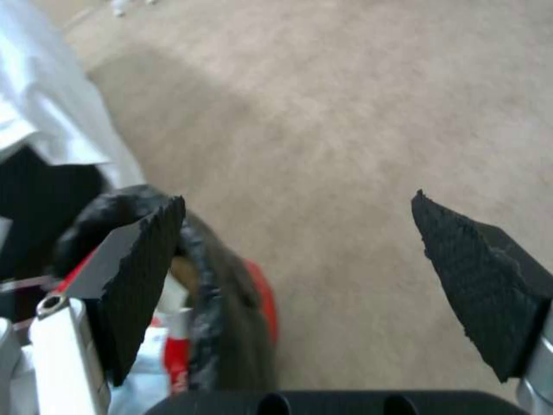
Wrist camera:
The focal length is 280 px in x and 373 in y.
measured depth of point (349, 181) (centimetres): 71
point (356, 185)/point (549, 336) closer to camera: point (549, 336)
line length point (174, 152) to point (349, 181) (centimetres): 66
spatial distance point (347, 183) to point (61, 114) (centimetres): 65
